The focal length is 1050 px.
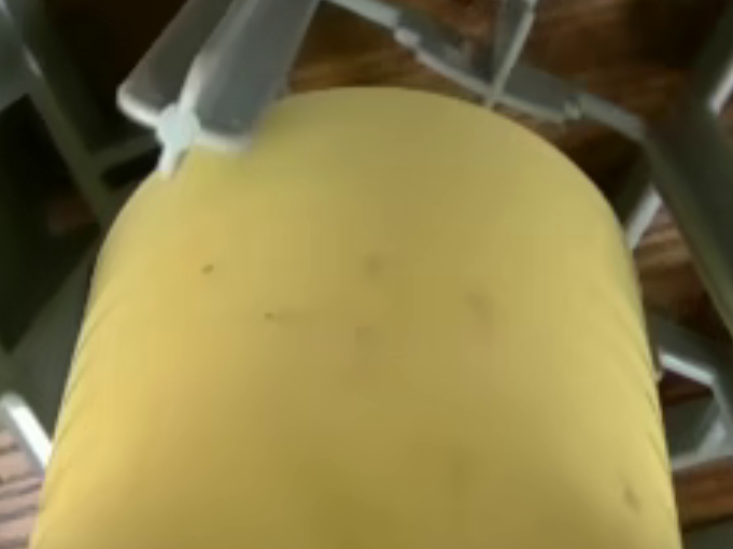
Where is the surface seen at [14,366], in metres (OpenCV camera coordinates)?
(-0.052, 0.013, 0.152)

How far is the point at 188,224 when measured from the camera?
4.01 inches

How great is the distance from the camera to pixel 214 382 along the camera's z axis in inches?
3.44

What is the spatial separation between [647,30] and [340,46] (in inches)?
2.10

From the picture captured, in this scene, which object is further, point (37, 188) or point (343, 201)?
point (37, 188)

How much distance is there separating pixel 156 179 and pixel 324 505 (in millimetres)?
47

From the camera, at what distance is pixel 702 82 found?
178 millimetres

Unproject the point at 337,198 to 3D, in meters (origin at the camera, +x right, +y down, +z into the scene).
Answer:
(-0.003, -0.007, 0.099)

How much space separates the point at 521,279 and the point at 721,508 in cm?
15.2

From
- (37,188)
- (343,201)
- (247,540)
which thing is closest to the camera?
(247,540)

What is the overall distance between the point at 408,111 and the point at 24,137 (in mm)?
101

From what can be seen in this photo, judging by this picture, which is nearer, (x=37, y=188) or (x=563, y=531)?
(x=563, y=531)

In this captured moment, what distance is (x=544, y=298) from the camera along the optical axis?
0.098m

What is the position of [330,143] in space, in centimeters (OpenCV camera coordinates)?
(-0.4, -1.3, 10.5)

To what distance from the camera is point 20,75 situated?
175mm

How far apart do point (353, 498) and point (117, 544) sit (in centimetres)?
1.9

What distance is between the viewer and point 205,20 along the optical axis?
0.123 meters

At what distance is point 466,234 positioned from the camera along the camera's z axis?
0.099 metres

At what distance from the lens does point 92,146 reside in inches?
7.33

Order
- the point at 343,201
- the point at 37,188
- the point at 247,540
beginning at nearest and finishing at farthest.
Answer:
1. the point at 247,540
2. the point at 343,201
3. the point at 37,188

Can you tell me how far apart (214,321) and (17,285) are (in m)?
0.085

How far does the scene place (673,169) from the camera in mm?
163
